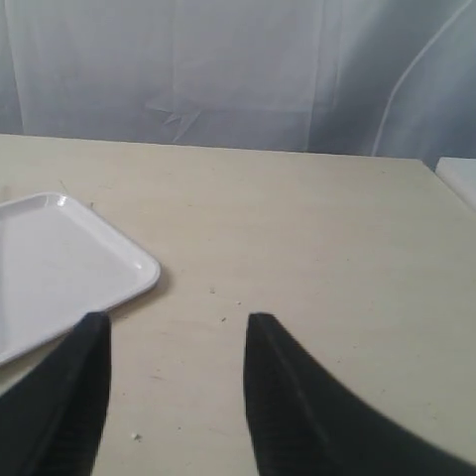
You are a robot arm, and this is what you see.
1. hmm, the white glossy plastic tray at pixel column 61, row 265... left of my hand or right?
Going by the photo, left.
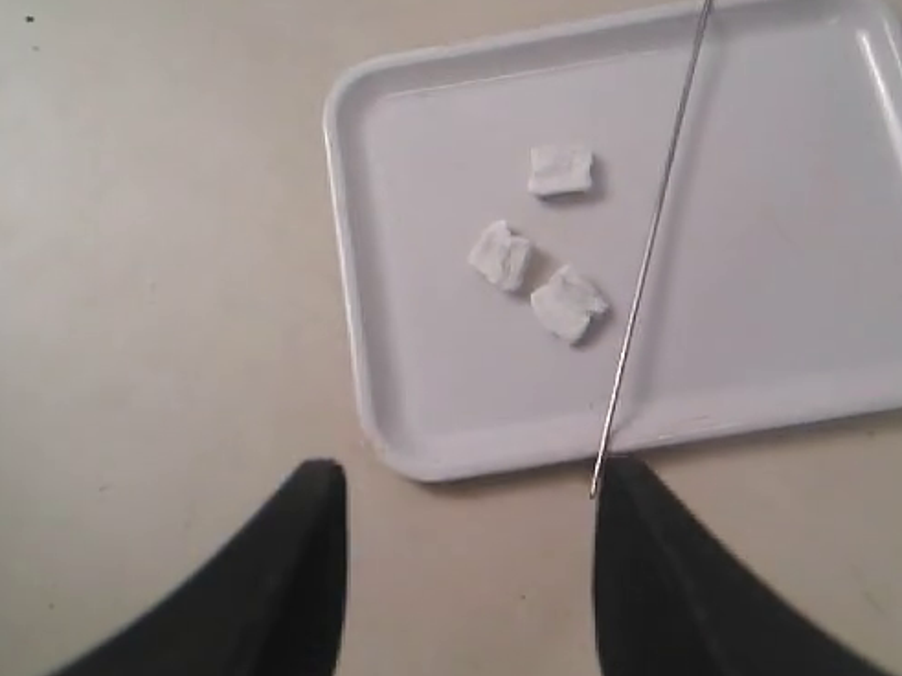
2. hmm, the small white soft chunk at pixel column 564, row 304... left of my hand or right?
Going by the photo, right.
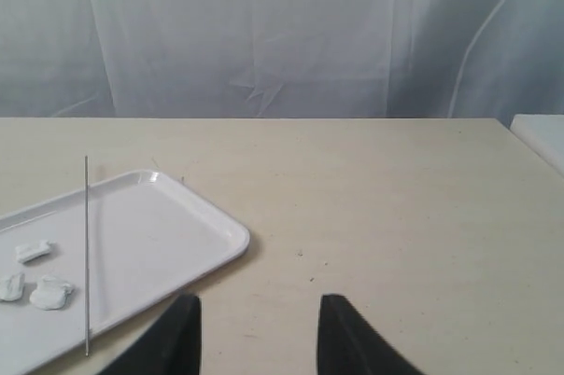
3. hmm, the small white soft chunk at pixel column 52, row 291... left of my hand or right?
Going by the photo, left.
